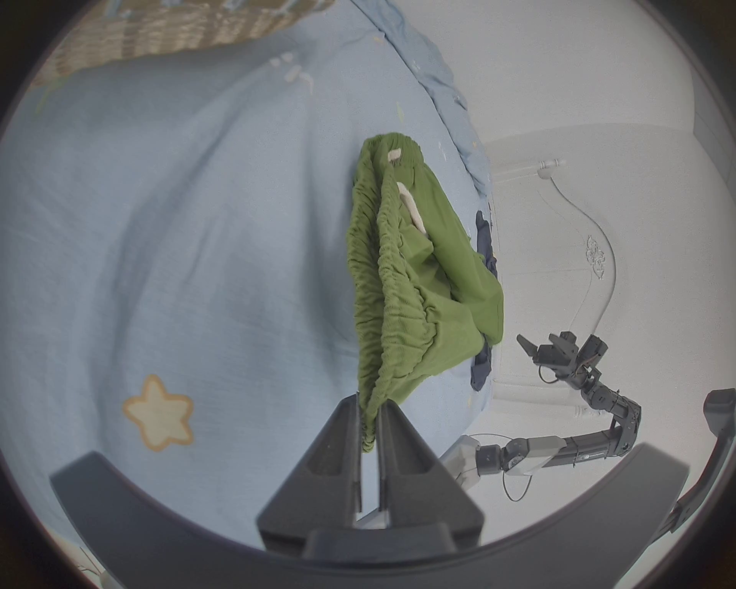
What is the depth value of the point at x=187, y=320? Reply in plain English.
About 7.3 centimetres from the camera.
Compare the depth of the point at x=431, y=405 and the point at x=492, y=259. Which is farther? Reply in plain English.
Probably the point at x=492, y=259.
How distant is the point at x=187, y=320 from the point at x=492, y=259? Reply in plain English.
96.0 centimetres or so.
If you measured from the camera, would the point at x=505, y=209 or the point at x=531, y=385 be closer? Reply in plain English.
That would be the point at x=531, y=385.
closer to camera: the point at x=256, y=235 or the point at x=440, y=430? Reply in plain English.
Going with the point at x=256, y=235.
